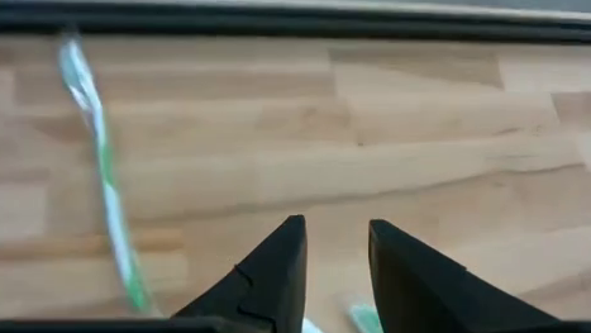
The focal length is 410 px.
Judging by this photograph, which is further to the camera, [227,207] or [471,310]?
[227,207]

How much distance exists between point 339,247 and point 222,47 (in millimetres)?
189

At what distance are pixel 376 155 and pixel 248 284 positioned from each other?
290 mm

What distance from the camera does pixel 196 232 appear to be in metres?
0.286

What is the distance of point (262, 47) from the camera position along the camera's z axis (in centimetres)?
35.3

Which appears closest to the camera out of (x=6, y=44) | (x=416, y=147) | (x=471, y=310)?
(x=471, y=310)

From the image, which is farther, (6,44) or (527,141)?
(527,141)

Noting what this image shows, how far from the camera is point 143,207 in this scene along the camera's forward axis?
283 millimetres

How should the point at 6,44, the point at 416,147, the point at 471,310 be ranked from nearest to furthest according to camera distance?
the point at 471,310 → the point at 6,44 → the point at 416,147

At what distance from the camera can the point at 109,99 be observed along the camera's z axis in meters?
0.303

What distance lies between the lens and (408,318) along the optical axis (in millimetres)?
78

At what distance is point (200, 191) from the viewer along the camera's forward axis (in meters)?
0.295

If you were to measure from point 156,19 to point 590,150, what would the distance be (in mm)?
428

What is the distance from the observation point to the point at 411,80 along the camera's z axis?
1.259 ft

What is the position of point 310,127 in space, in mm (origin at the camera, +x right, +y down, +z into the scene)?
(13, -32, 340)

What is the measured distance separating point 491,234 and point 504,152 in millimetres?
83

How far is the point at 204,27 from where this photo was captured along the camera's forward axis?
1.093 feet

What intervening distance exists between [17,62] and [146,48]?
8.9cm

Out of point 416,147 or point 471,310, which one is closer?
point 471,310

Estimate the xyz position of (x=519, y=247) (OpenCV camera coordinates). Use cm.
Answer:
(19.3, 7.0, 34.9)

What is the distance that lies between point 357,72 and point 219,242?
0.641ft

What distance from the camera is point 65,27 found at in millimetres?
306

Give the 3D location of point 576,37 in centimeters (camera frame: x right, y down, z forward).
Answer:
(31.3, -14.4, 44.7)
